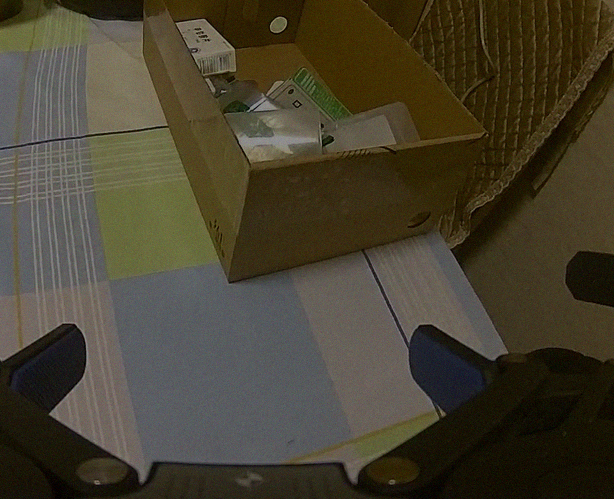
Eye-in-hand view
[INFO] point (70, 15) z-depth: 22 inches
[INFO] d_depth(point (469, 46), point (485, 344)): 18 inches
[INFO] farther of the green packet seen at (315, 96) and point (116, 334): the green packet seen at (315, 96)
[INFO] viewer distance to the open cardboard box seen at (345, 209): 15 inches
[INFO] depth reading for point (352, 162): 13 inches
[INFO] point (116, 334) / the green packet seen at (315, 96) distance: 10 inches
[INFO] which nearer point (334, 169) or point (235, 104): point (334, 169)
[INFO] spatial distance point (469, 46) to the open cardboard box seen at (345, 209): 27 inches
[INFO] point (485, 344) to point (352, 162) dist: 8 inches
